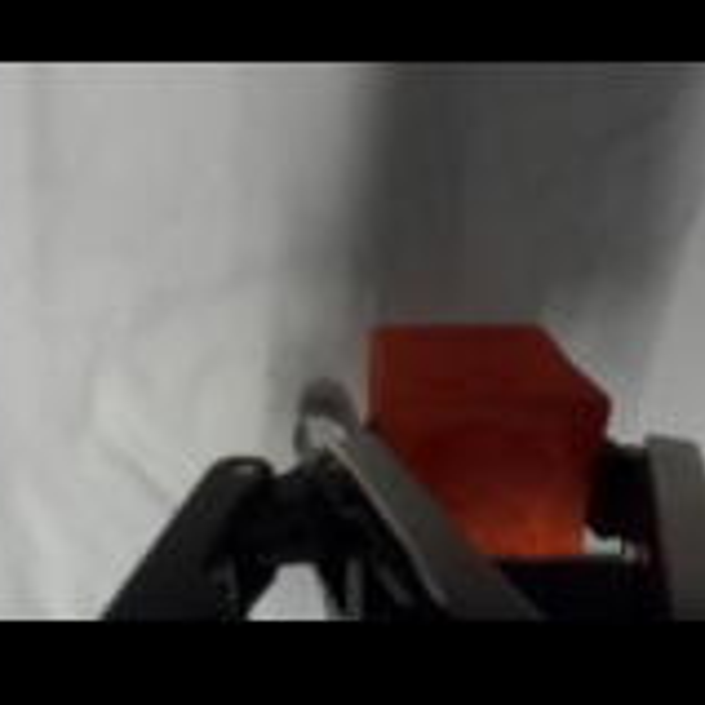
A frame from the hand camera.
Question: Give me the depth of the red cube near 485,441.
[a] 19.9 cm [b] 31.8 cm [c] 12.4 cm [d] 51.0 cm
Answer: c

Question: Which is closer to where the photo was taken from, the spot at pixel 37,210 or the spot at pixel 503,512?
[a] the spot at pixel 37,210 [b] the spot at pixel 503,512
Answer: b

Question: Give the depth of the spot at pixel 494,401 relative to the camera.
[a] 24.0 cm [b] 12.3 cm
Answer: b

